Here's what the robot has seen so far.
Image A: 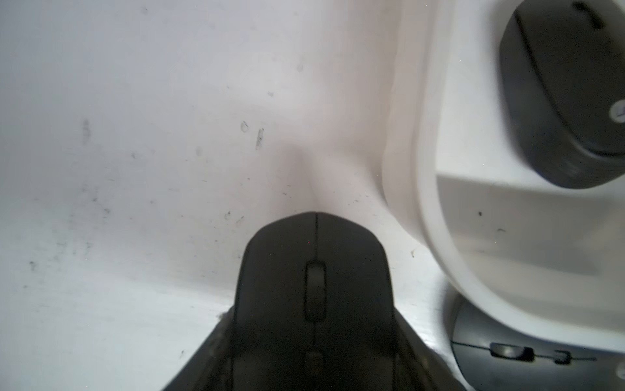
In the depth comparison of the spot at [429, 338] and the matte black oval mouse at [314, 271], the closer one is the matte black oval mouse at [314, 271].
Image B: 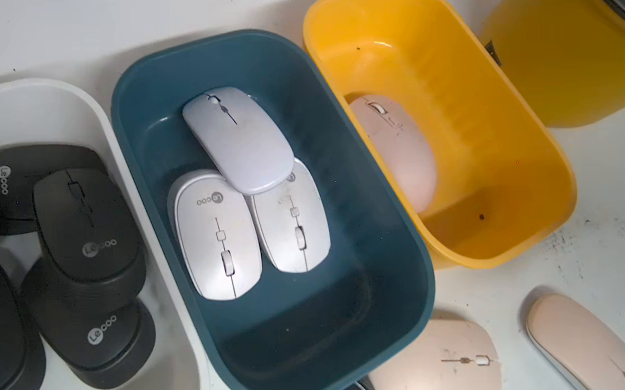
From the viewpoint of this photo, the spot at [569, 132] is 50.1 cm away.
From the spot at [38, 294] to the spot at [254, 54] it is 23.7 cm.
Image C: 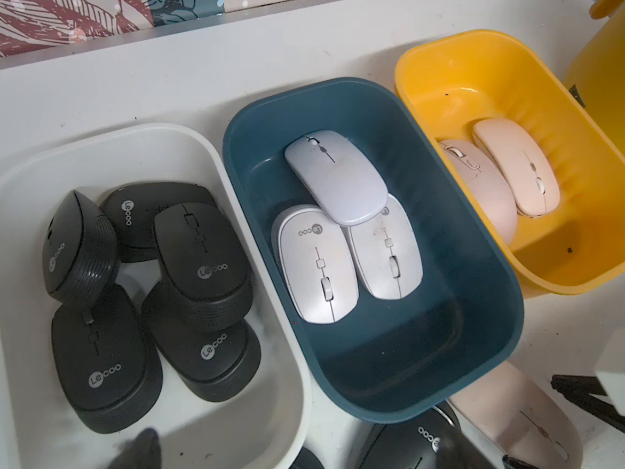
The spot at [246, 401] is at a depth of 26.2 cm.
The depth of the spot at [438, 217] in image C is 31.7 cm.
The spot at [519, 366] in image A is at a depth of 10.7 cm.
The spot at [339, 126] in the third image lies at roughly 35.3 cm from the camera.
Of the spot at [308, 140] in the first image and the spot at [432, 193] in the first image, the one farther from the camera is the spot at [308, 140] in the first image.
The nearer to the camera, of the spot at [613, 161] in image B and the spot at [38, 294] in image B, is the spot at [38, 294] in image B.
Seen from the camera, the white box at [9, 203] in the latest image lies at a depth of 24.2 cm.
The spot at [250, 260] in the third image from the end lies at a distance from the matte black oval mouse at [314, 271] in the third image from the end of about 2.3 cm.
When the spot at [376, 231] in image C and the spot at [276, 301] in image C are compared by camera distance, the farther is the spot at [376, 231] in image C.
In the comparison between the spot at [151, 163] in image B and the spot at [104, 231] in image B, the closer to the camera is the spot at [104, 231] in image B.
